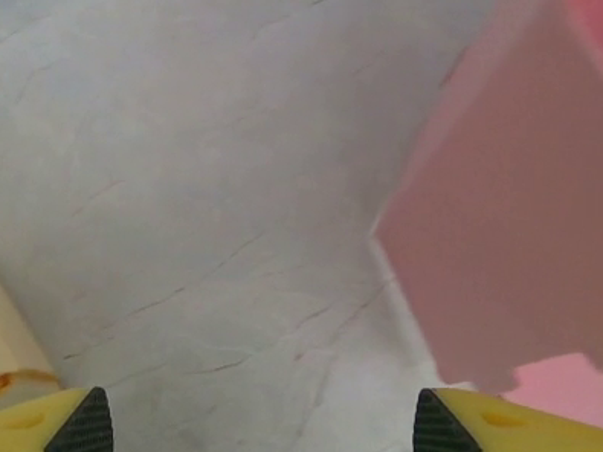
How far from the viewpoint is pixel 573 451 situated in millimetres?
73

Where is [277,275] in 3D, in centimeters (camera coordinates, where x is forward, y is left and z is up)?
(16.3, 0.7, -1.3)

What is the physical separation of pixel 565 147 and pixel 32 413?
0.083 m

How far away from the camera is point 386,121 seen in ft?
0.595

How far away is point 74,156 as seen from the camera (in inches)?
6.37

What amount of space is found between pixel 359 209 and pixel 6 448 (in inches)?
4.69

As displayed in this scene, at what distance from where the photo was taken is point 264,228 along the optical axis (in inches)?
6.55

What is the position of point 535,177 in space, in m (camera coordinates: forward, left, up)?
(0.096, -0.036, 0.008)

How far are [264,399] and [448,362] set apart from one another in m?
0.048

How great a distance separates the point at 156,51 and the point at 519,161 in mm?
117

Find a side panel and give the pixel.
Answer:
[556, 208]

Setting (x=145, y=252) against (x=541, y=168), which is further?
(x=145, y=252)

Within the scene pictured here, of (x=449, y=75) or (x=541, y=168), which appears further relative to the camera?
(x=449, y=75)

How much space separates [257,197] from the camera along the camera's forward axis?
16.8cm

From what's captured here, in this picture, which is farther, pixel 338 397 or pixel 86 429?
pixel 338 397

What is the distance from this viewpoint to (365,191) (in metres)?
0.174

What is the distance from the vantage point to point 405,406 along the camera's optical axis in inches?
6.33

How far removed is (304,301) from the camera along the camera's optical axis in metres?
0.163
